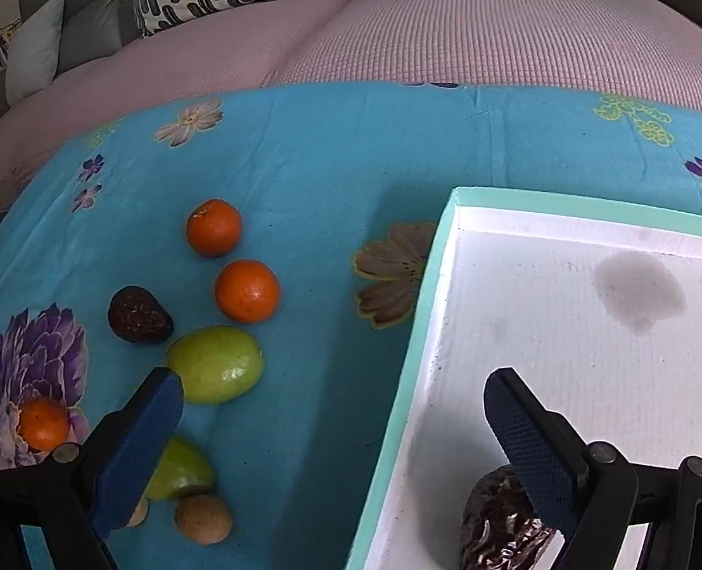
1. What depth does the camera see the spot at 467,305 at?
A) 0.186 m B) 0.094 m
A) 0.186 m
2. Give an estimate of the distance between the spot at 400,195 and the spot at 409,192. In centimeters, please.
0.6 cm
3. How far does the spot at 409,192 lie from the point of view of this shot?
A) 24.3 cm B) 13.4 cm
A) 24.3 cm
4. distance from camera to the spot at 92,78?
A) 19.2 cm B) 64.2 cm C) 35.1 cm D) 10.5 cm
B) 64.2 cm
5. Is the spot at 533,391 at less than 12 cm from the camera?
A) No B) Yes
A) No
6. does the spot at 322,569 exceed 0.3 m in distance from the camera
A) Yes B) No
B) No
